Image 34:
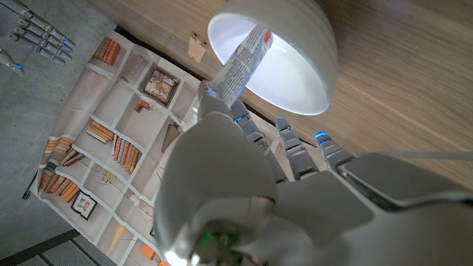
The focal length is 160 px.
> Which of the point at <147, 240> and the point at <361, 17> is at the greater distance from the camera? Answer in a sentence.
Measured from the camera, the farther of the point at <147, 240> and the point at <361, 17> is the point at <147, 240>.
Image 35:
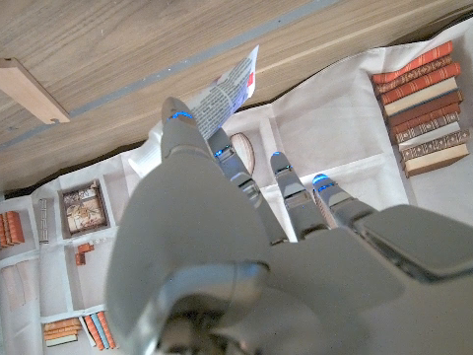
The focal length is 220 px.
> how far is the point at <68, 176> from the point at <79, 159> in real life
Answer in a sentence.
In the real scene, the point at <79, 159> and the point at <68, 176> are separated by 7.4 centimeters, point to point.
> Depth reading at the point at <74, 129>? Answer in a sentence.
The distance from the camera to the point at <74, 129> comes out to 42.8 centimeters.
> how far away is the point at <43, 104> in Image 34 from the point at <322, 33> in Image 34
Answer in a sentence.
The actual distance between the point at <322, 33> in Image 34 and the point at <43, 104> in Image 34 is close to 126.4 centimeters.
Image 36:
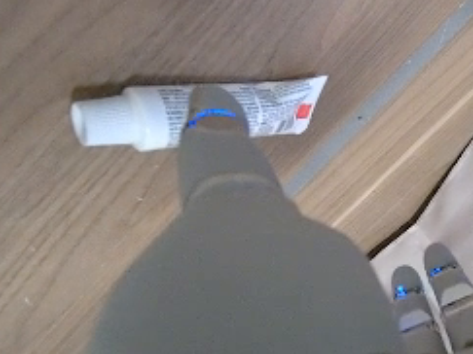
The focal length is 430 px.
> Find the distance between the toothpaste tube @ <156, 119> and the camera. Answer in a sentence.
The distance from the camera to the toothpaste tube @ <156, 119> comes out to 20.5 centimeters.
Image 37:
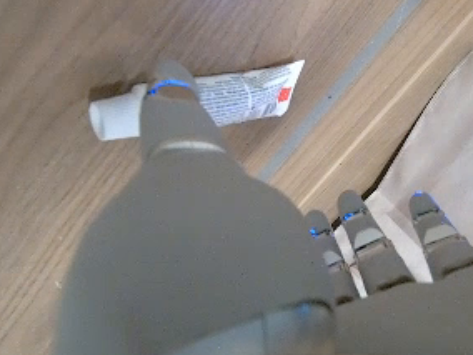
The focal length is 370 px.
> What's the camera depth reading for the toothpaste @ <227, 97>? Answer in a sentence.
In camera coordinates, the toothpaste @ <227, 97> has a depth of 19.9 centimeters.
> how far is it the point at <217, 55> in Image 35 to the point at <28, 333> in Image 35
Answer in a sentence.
The point at <217, 55> in Image 35 and the point at <28, 333> in Image 35 sit about 95.3 centimeters from each other.
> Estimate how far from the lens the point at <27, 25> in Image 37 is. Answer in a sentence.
The point at <27, 25> in Image 37 appears at a camera distance of 14.8 centimeters.
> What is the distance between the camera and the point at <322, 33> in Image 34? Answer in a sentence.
The point at <322, 33> in Image 34 sits 11.9 centimeters from the camera.
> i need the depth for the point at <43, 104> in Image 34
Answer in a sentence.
The distance from the camera to the point at <43, 104> in Image 34 is 82.7 centimeters.
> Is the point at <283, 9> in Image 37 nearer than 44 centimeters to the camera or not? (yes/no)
yes
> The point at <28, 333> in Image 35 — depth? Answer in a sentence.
The distance from the camera to the point at <28, 333> in Image 35 is 63.9 centimeters.
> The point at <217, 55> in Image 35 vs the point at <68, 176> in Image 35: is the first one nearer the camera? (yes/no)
yes
